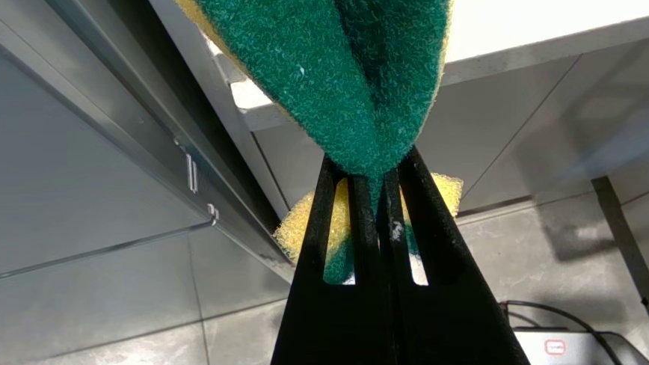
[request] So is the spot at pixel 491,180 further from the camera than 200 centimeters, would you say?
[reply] No
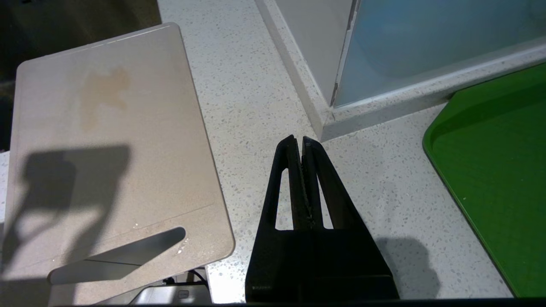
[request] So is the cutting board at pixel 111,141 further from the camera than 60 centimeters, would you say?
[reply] No
